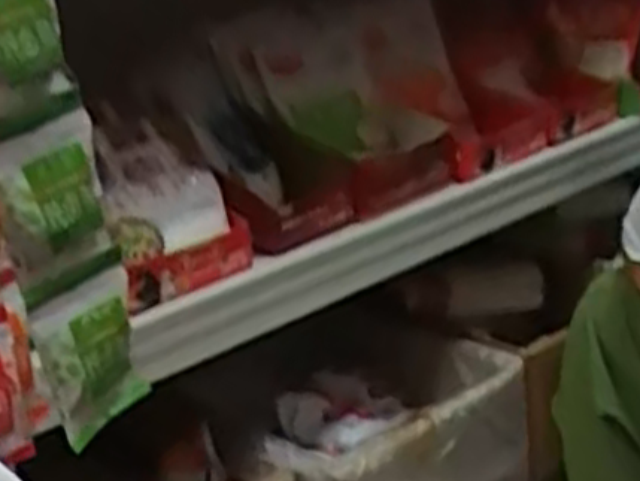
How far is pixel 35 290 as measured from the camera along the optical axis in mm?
791

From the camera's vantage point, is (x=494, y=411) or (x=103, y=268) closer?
(x=103, y=268)

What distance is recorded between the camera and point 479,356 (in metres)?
1.283

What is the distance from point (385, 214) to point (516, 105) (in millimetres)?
239

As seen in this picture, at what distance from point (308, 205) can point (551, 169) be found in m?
0.388

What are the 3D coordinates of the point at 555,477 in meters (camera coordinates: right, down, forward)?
(0.272, 0.273, 1.268)

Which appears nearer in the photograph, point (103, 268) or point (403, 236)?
point (103, 268)

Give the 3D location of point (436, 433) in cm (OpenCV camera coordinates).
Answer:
(12.0, 19.9, 112.8)

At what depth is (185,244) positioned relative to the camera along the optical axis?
0.975m

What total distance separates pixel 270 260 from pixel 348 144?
5.77 inches

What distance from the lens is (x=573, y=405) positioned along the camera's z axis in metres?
1.172

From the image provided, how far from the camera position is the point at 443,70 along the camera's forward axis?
122.6cm

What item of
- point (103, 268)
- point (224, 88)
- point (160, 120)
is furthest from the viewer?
point (224, 88)

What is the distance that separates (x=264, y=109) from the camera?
1.114 metres

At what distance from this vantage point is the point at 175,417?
1.213 metres

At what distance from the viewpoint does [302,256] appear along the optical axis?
1.129 m

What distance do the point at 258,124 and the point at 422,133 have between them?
232mm

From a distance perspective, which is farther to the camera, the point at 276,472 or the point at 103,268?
the point at 276,472

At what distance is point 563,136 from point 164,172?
1.853 ft

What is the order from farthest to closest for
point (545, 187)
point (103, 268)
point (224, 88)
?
point (545, 187) > point (224, 88) > point (103, 268)

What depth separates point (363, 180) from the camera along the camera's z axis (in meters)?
1.142

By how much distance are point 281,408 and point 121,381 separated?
0.407 metres

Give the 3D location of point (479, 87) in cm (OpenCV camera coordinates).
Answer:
(18.7, -17.9, 128.7)
